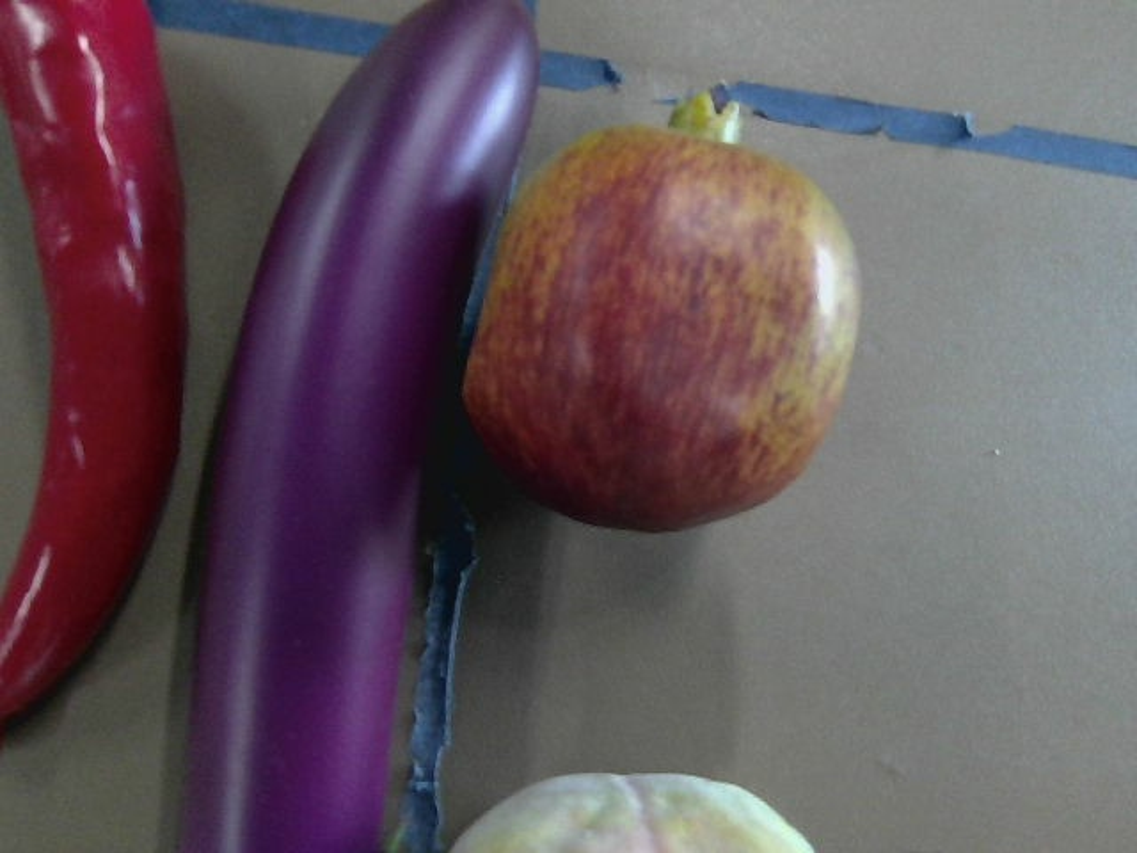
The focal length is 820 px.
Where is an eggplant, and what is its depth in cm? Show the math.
Location: (397, 191)
Edges: (224, 400), (427, 442)
Apparent span = √((427 - 224)² + (442 - 400)²) = 207 px
True span ≈ 4.1 cm
Distance from the camera = focal length × true span / apparent span = 820 × 4.1 / 207 = 16.2 cm
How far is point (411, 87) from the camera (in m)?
0.171
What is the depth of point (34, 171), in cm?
16.8
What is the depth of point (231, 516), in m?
0.157
